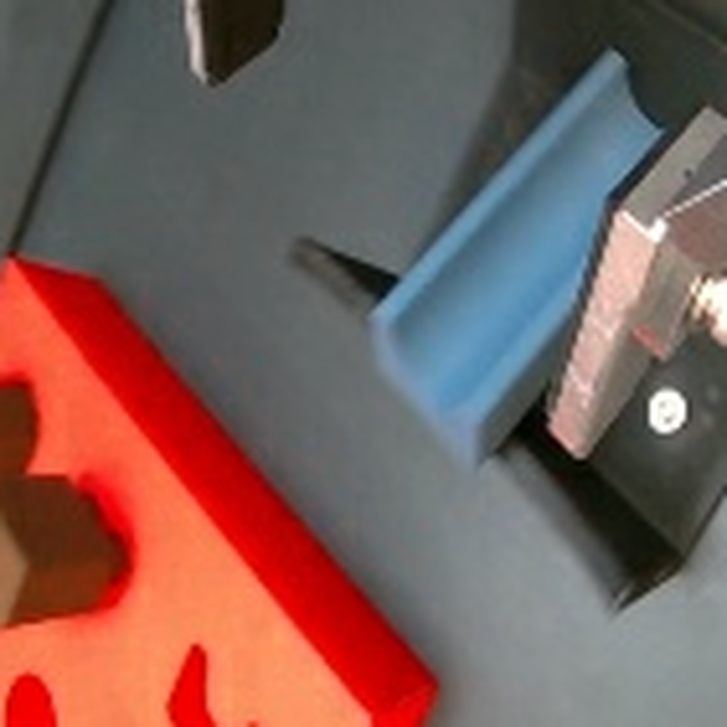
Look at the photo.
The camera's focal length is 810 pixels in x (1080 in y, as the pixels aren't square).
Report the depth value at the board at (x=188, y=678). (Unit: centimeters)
Close to 30.0 centimeters.
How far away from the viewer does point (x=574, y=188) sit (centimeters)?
About 24.0 centimeters.
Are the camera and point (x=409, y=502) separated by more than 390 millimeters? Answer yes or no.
no
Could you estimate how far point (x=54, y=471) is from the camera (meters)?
Roughly 0.330 meters.
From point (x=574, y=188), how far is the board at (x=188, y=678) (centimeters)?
Around 19.0 centimeters, point to point.
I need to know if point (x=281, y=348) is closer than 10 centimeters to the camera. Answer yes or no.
no
